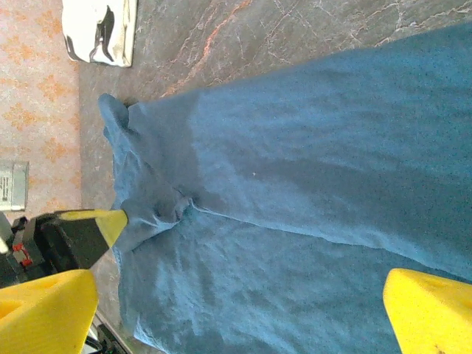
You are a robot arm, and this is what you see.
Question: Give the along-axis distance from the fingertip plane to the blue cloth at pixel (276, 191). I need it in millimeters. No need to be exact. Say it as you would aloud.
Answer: one hundred thirty-three millimetres

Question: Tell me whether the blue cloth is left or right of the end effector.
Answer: right

